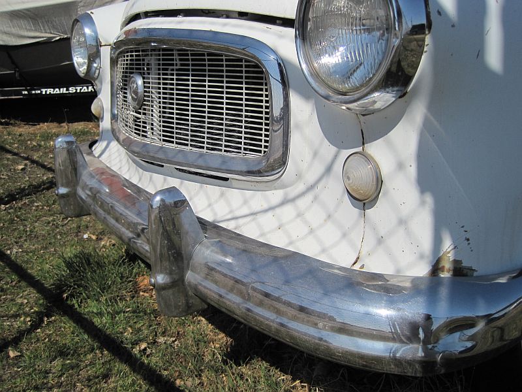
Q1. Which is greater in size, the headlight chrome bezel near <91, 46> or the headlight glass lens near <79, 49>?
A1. the headlight chrome bezel

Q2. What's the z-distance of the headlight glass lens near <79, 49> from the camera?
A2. about 2.41 meters

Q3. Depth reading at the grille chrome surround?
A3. about 2.01 meters

